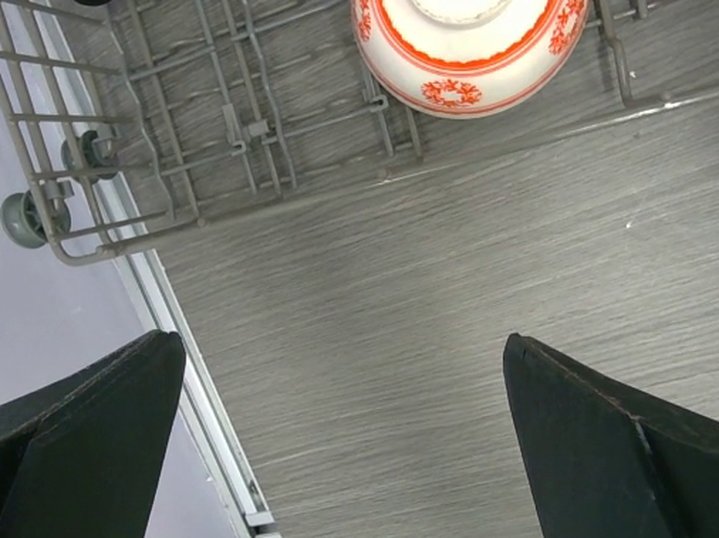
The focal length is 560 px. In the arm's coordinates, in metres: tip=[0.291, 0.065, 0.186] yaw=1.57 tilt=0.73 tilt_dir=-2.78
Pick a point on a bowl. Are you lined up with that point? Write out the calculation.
Bowl: pixel (469, 17)
Spot straight below the gripper: (438, 249)
Error right in the image ≈ 0.019 m
Error up in the image ≈ 0.104 m
Image right, in the arm's axes = (cos(yaw), sin(yaw)) = (cos(1.57), sin(1.57)) = (0.001, 1.000)
Image up, in the arm's axes = (-sin(yaw), cos(yaw)) = (-1.000, 0.001)
Move = error right × image right + error up × image up = 0.019 × (0.001, 1.000) + 0.104 × (-1.000, 0.001) = (-0.104, 0.019) m
Target = tip + move = (0.291, 0.065) + (-0.104, 0.019) = (0.187, 0.084) m
Length of the move = √((-0.104)² + 0.019²) = 0.106 m
Lined up (within 0.02 m)? 0.106 ≥ 0.02, so no
